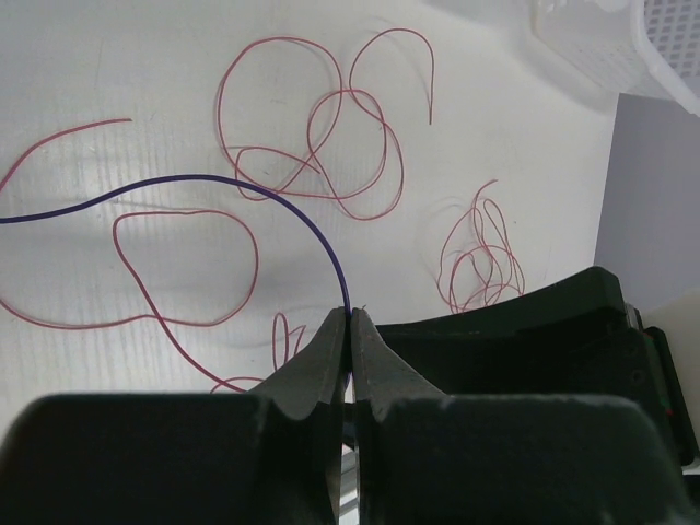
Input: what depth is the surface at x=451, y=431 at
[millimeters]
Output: 31
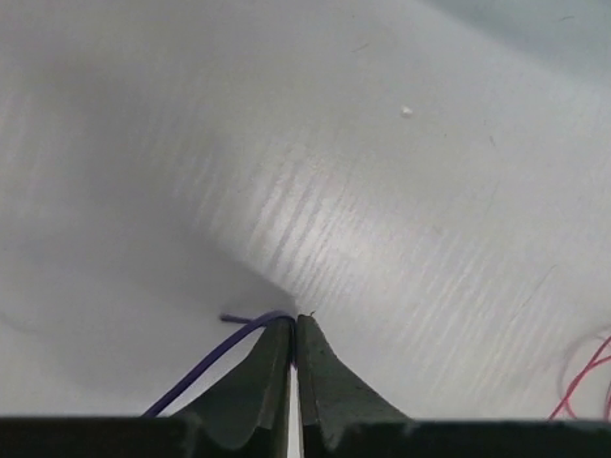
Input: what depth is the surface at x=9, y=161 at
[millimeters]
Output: 129
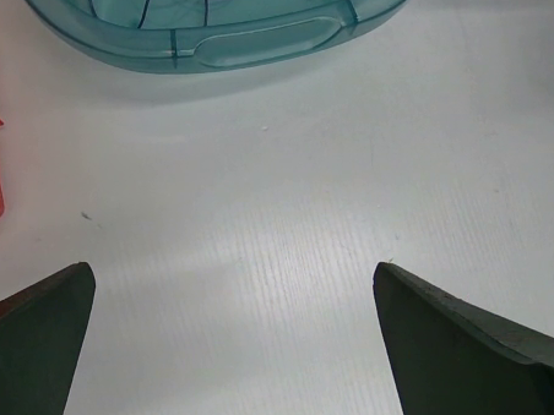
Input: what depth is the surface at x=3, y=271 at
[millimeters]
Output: 290
